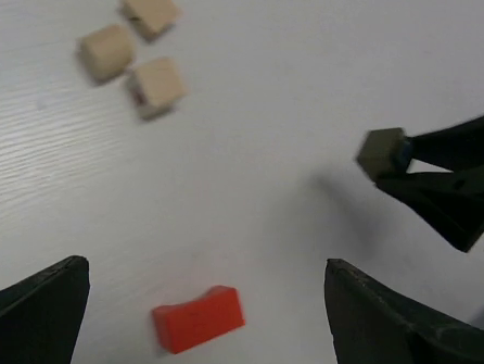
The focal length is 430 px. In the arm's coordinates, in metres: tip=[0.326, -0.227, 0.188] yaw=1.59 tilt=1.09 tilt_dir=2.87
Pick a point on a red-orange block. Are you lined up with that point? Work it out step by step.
Red-orange block: pixel (188, 324)
Where the gripper would land, going straight down: (96, 270)
Error right in the picture ≈ 0.058 m
Error up in the picture ≈ -0.037 m
Picture right, in the arm's axes = (cos(yaw), sin(yaw)) = (cos(1.59), sin(1.59)) = (-0.019, 1.000)
Picture up, in the arm's axes = (-sin(yaw), cos(yaw)) = (-1.000, -0.019)
Move = error right * picture right + error up * picture up = 0.058 * (-0.019, 1.000) + (-0.037) * (-1.000, -0.019) = (0.036, 0.059) m
New position = tip + move = (0.326, -0.227) + (0.036, 0.059) = (0.362, -0.168) m
Length of the move = sqrt(0.036^2 + 0.059^2) = 0.069 m
Lined up (within 0.02 m)? 0.069 >= 0.02, so no
